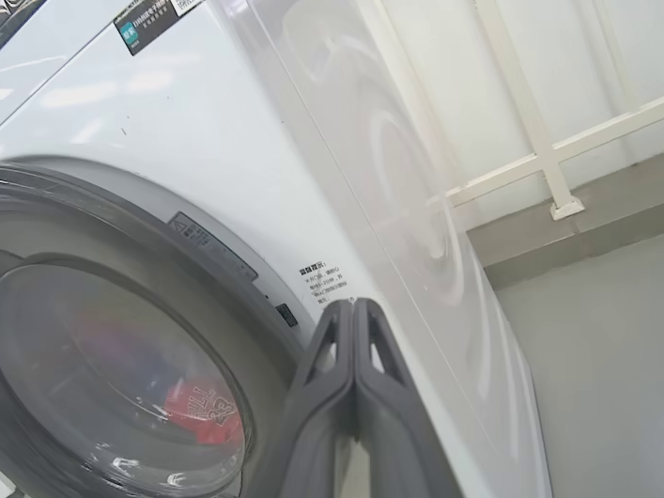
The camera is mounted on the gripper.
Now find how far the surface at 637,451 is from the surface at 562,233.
Somewhere around 58.4 centimeters.
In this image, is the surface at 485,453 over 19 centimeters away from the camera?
Yes.
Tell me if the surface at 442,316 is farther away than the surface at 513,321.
No.
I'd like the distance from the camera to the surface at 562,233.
That's 106.6 centimeters.
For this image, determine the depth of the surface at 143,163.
32.9 centimeters or so.
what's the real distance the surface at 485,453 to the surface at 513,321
approx 64.1 centimeters
